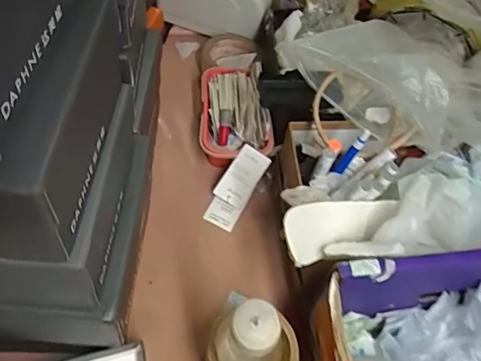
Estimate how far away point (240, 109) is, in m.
0.671
